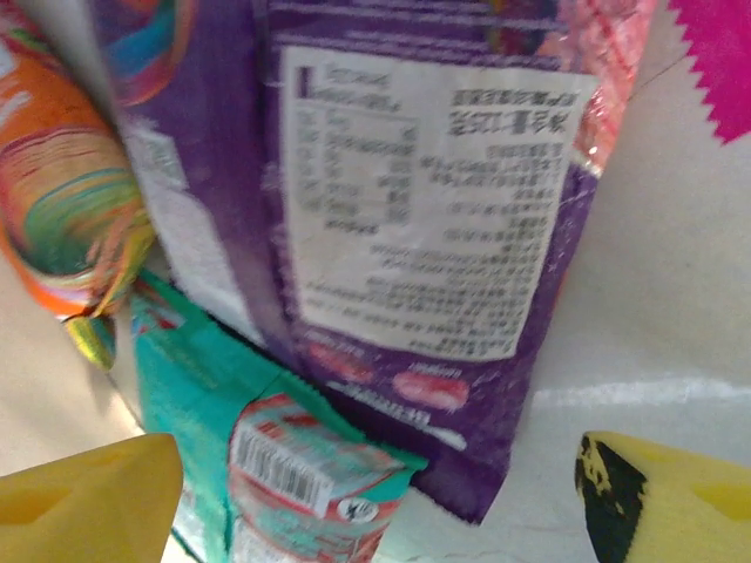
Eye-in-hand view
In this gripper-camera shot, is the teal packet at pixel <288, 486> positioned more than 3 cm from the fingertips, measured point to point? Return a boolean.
true
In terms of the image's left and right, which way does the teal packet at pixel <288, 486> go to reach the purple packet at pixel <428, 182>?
right
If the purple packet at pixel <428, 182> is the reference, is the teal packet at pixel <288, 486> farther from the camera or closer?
farther
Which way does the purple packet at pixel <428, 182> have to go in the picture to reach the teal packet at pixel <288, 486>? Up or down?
down
